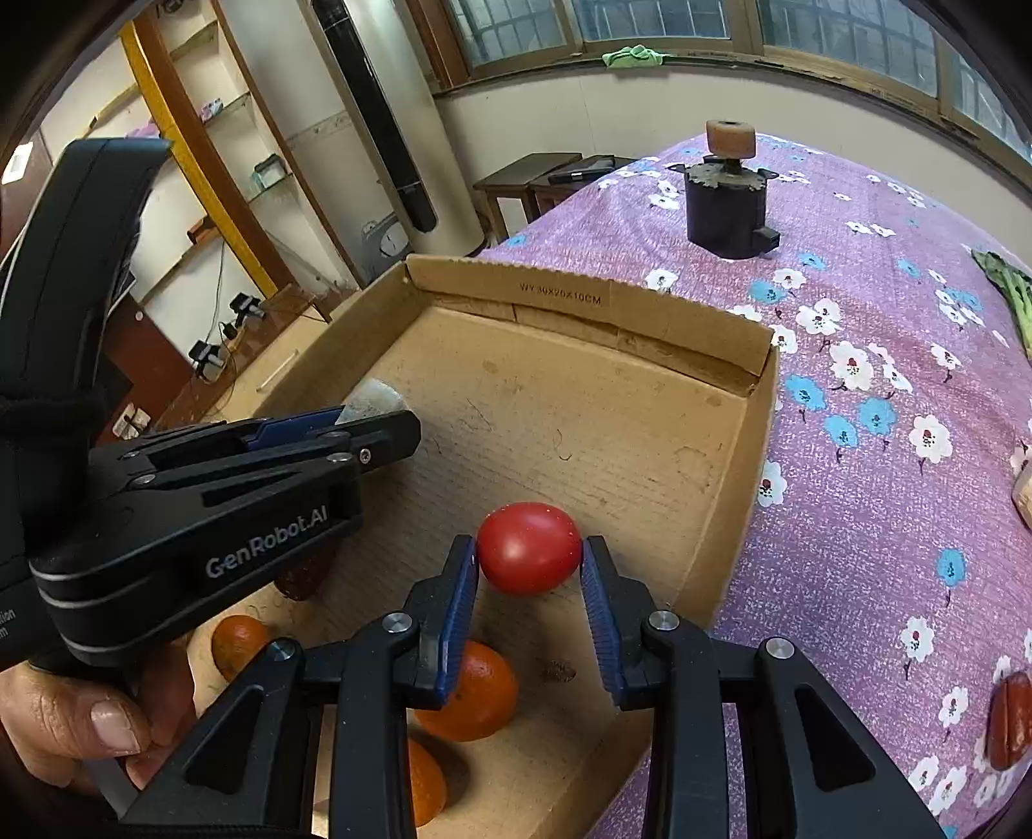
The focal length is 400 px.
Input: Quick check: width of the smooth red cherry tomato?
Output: 3.1 cm
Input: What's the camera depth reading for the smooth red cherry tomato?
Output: 10.8 cm
